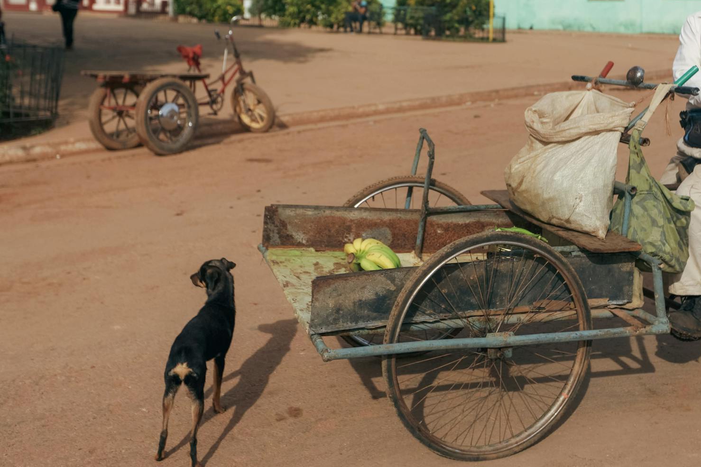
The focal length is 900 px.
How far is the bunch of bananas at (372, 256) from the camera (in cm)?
405.9
